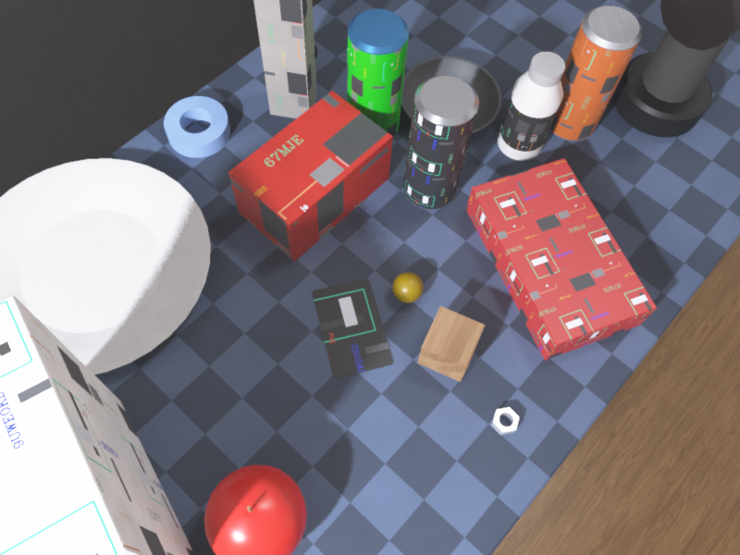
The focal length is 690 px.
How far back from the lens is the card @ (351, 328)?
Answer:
24.1 inches.
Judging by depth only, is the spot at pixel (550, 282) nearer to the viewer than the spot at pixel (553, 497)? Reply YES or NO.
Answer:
YES
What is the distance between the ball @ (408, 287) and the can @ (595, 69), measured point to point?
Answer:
Looks like 10.2 inches.
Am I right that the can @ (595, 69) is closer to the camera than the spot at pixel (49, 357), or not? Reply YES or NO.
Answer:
NO
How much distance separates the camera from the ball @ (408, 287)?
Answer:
Depth: 23.8 inches.
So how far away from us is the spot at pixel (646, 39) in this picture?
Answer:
The spot at pixel (646, 39) sits about 30.8 inches away.
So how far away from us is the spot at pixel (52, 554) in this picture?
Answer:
It's roughly 13.0 inches from the lens.
